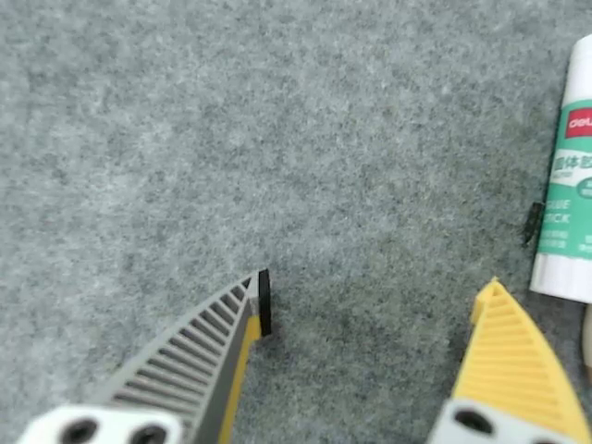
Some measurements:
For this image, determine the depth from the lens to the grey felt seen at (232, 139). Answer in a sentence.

Measured from the camera, the grey felt seen at (232, 139) is 13.4 cm away.

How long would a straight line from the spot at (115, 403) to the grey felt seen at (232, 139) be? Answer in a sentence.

The 3D distance between the spot at (115, 403) and the grey felt seen at (232, 139) comes to 8.3 cm.

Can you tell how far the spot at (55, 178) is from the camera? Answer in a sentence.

The distance from the camera to the spot at (55, 178) is 13.0 cm.

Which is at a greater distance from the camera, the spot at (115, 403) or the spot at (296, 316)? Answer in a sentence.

Of the two, the spot at (115, 403) and the spot at (296, 316), the farther is the spot at (296, 316).

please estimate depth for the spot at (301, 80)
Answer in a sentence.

Relative to the camera, the spot at (301, 80) sits at a depth of 13.7 cm.

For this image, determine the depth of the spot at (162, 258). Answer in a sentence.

In this image, the depth of the spot at (162, 258) is roughly 13.2 cm.

